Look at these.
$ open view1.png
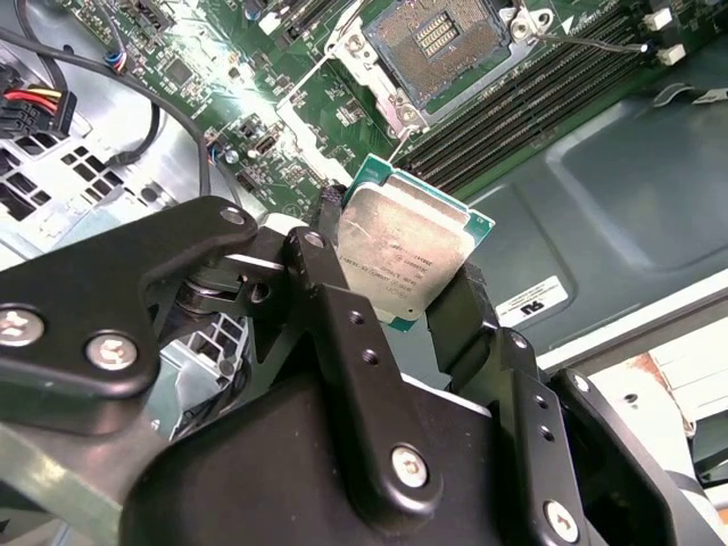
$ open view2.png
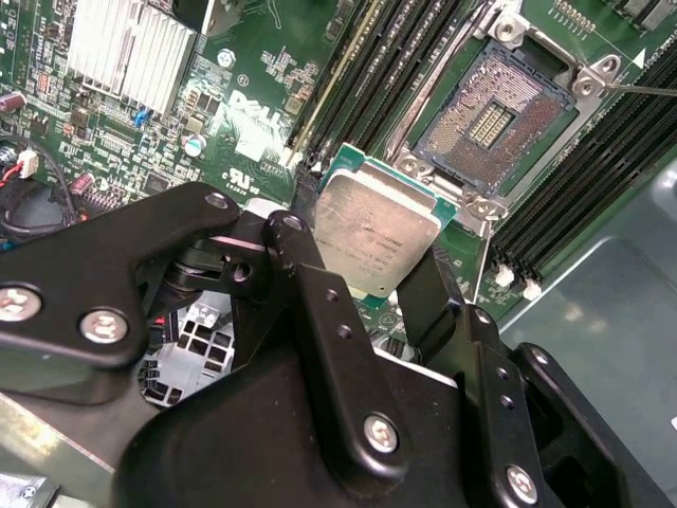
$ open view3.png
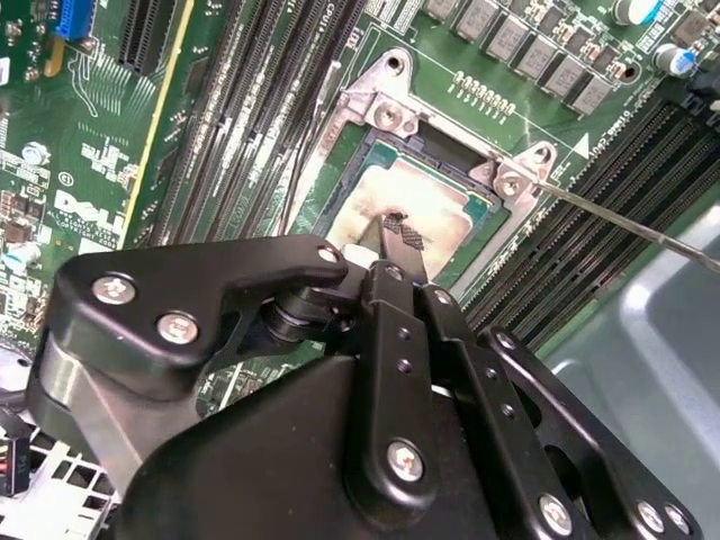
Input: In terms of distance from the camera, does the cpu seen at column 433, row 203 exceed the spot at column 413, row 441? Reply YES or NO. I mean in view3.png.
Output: YES
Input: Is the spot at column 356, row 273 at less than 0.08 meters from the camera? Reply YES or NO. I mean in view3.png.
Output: NO
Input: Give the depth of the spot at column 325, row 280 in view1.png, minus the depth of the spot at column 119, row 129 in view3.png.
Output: -0.041 meters
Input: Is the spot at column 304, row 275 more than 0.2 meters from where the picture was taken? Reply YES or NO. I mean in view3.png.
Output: NO
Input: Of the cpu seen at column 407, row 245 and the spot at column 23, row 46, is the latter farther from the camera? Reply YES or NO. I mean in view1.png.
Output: YES
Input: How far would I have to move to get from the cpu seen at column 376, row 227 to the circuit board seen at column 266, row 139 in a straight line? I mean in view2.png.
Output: 0.090 meters
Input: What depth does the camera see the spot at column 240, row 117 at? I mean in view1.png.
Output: 0.260 meters
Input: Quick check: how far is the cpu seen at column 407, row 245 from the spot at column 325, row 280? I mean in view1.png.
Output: 0.047 meters
